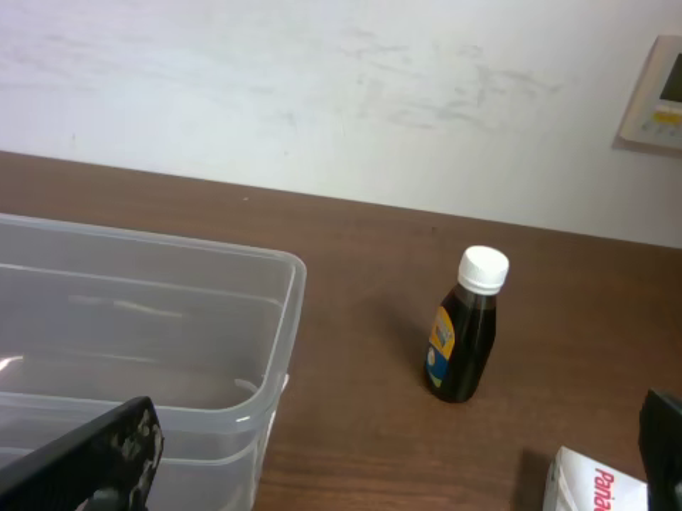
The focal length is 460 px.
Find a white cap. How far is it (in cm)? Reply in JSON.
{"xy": [486, 263], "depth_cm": 29.4}
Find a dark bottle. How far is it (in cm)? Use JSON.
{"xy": [463, 327], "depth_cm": 30.8}
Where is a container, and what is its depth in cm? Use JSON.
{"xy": [91, 317], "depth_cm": 29.6}
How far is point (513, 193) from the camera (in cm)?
64.8
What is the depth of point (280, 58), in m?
0.55
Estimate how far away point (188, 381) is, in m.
0.31
